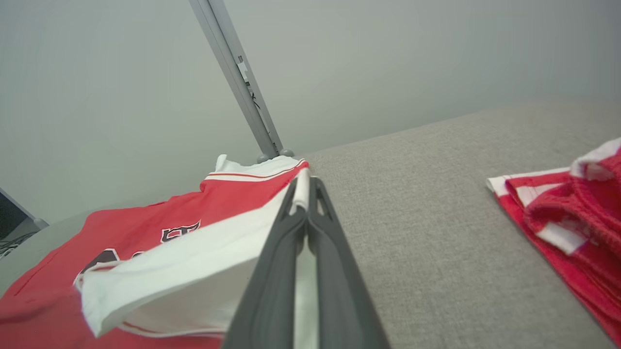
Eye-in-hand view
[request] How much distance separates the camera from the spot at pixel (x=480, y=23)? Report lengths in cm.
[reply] The depth is 48.1 centimetres.
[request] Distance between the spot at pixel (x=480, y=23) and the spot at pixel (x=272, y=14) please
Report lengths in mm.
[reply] Straight line: 433 millimetres.
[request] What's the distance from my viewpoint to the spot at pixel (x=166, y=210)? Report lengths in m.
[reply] Approximately 0.320 metres.
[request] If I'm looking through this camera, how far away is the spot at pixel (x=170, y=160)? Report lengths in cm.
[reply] About 70.0 centimetres.
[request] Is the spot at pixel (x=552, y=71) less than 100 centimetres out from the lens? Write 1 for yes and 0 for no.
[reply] 1
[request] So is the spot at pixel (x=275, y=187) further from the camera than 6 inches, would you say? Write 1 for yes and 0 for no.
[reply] 1
